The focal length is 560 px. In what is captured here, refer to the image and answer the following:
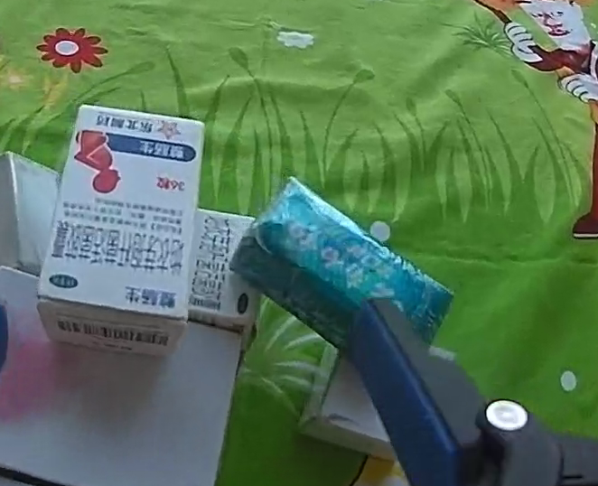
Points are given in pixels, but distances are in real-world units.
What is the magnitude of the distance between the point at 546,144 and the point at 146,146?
0.24 m

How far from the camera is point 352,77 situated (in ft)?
0.97

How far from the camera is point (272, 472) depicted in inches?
8.00

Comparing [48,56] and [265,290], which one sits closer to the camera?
[265,290]

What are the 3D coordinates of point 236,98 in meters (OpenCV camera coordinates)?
(-0.031, -0.073, 0.274)

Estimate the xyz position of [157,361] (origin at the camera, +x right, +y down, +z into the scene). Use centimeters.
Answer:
(-4.5, 4.0, 17.7)

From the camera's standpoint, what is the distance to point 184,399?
0.577 ft

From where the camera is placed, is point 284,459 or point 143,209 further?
point 284,459

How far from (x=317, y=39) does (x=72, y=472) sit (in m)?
0.26

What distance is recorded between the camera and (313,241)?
172 mm

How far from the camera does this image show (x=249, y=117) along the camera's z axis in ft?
0.89

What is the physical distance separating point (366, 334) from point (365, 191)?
6.15 inches

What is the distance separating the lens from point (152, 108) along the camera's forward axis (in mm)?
263

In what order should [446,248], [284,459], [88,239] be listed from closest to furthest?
1. [88,239]
2. [284,459]
3. [446,248]

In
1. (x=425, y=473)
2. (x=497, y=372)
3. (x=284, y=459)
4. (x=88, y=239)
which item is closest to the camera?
(x=425, y=473)

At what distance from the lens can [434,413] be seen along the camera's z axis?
0.09 metres

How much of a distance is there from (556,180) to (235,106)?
0.18m

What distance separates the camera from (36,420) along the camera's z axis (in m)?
0.15

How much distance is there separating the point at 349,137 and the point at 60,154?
5.60 inches

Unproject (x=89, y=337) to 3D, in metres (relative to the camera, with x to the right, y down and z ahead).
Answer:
(-0.060, 0.029, 0.155)

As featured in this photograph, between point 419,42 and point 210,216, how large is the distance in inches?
7.66

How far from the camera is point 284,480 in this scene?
20.3cm
